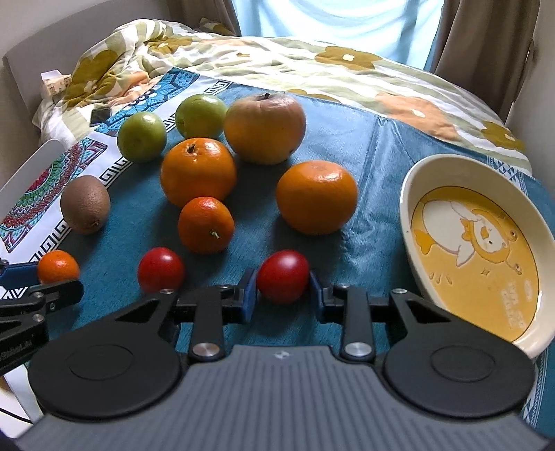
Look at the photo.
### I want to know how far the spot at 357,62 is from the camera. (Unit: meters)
0.939

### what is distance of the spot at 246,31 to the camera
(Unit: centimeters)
141.2

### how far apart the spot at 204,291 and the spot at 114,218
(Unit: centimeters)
16.4

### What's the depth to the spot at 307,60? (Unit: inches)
37.4

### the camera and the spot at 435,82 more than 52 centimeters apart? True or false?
True.

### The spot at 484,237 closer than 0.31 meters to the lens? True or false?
True.

